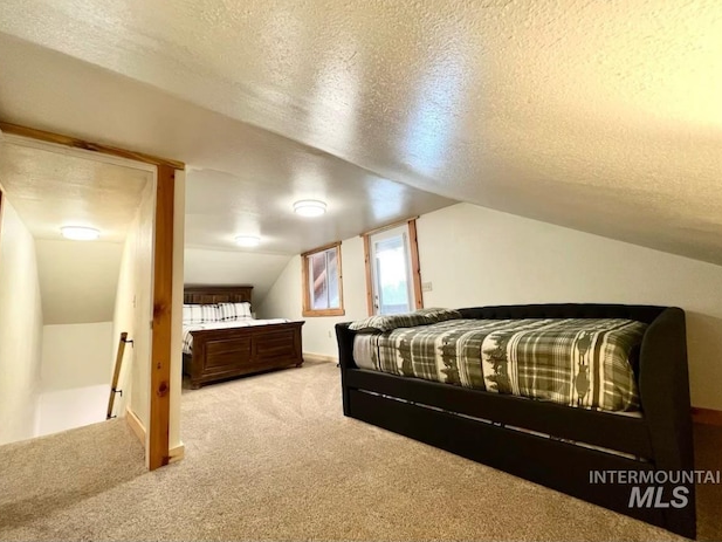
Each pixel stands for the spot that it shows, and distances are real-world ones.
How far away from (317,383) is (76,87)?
3141 millimetres

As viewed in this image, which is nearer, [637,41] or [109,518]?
[637,41]

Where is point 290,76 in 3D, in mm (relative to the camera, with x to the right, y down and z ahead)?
(-208, -575, 936)

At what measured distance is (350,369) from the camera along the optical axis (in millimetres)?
2496

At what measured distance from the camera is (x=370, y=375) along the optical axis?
2322 millimetres

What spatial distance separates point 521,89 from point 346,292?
432 cm

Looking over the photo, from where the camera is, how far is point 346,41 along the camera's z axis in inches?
29.2

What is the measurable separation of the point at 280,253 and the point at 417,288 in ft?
9.24

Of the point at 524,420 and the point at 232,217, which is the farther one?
the point at 232,217

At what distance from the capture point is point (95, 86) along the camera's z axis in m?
1.33

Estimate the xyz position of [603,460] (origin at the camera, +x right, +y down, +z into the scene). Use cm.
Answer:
(100, 79, 131)

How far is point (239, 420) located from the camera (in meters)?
2.51

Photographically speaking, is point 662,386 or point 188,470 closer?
point 662,386

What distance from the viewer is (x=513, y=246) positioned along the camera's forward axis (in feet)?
10.2

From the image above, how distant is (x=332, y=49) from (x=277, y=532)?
169 cm

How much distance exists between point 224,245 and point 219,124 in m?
3.33

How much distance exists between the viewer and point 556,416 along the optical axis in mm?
1446

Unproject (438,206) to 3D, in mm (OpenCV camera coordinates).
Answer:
(880, -730, 3590)

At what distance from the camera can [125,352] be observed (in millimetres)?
3320

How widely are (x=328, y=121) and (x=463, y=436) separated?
173 cm

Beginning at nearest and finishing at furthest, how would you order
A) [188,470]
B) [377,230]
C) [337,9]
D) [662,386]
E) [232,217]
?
[337,9]
[662,386]
[188,470]
[232,217]
[377,230]

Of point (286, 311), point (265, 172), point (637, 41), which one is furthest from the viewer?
point (286, 311)

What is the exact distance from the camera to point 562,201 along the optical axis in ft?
4.94
